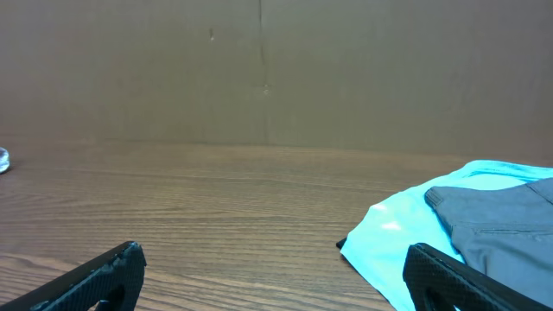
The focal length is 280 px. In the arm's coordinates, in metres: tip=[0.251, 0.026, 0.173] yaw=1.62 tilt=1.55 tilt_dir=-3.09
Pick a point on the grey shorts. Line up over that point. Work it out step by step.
Grey shorts: pixel (505, 219)
Going straight down, the gripper lands: below the image
Error right in the image: about 0.288 m
Error up in the image: about 0.210 m
Image right, in the arm's axes = (cos(yaw), sin(yaw)) = (cos(1.62), sin(1.62)) = (-0.049, 0.999)
Image up, in the arm's axes = (-sin(yaw), cos(yaw)) = (-0.999, -0.049)
Move = error right * image right + error up * image up = 0.288 * (-0.049, 0.999) + 0.210 * (-0.999, -0.049) = (-0.224, 0.277) m
Goal = tip + move = (0.251, 0.026) + (-0.224, 0.277) = (0.027, 0.303) m
Length of the move = sqrt((-0.224)^2 + 0.277^2) = 0.356 m
Already lined up (within 0.02 m)? 0.356 >= 0.02, so no
